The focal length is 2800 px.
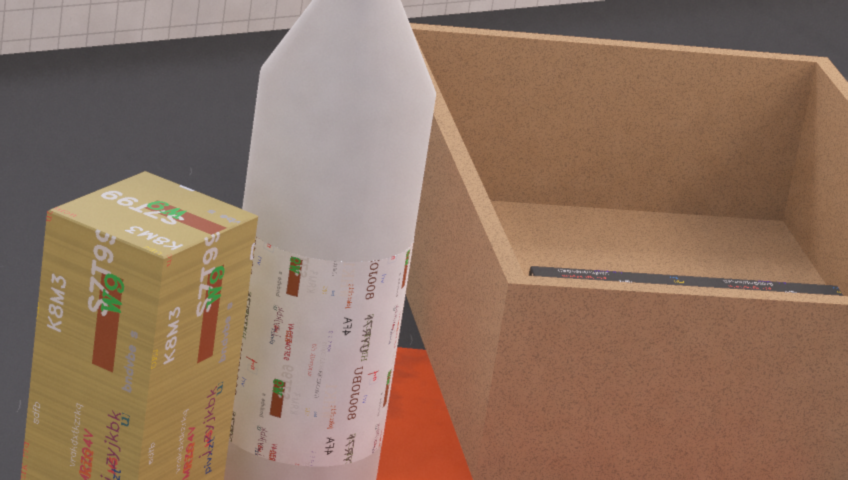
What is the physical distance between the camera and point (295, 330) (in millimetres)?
1396

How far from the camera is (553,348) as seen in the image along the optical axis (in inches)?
58.80

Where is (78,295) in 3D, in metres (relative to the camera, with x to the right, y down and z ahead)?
(-0.162, 0.026, 1.315)

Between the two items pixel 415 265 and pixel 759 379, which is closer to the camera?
pixel 759 379

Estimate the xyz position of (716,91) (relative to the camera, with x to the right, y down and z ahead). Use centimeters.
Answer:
(19.6, -10.0, 187.8)

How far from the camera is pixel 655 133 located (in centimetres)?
188.4

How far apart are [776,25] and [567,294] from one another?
2.971 ft

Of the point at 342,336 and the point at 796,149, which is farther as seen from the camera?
the point at 796,149

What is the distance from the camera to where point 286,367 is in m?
1.405

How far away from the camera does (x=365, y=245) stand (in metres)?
1.381

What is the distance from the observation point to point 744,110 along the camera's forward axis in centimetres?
188.7

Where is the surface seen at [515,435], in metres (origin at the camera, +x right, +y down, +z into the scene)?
(0.049, 0.105, 1.512)

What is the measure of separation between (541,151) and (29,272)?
14.86 inches

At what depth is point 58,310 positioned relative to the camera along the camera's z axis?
4.346 ft

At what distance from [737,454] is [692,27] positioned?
0.814 meters

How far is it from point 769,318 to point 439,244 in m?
0.228

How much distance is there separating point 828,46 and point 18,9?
69.1cm

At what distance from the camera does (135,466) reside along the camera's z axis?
1325 millimetres

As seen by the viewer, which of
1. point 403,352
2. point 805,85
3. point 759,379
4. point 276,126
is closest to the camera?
point 276,126

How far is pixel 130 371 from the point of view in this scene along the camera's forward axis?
4.300 feet

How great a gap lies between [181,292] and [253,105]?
0.699 meters

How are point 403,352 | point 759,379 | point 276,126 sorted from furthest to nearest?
point 403,352 → point 759,379 → point 276,126
